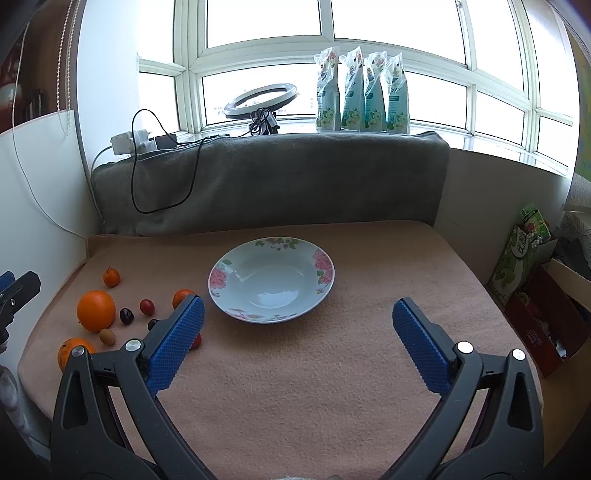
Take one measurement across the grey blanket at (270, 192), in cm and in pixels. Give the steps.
True size ≈ 17.1 cm
Opposite edges: (269, 135), (272, 226)
Size in pixels = √((272 − 269)² + (226 − 135)²) = 91 px
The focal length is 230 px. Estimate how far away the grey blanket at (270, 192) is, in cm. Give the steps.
Distance = focal length × true size ÷ size in pixels = 230 × 17.1 ÷ 91 = 43.2 cm
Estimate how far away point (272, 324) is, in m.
0.27
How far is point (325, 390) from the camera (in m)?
0.19
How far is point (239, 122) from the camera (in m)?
1.03
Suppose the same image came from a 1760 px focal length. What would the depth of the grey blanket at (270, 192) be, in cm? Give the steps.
Distance = focal length × true size ÷ size in pixels = 1760 × 17.1 ÷ 91 = 330.7 cm
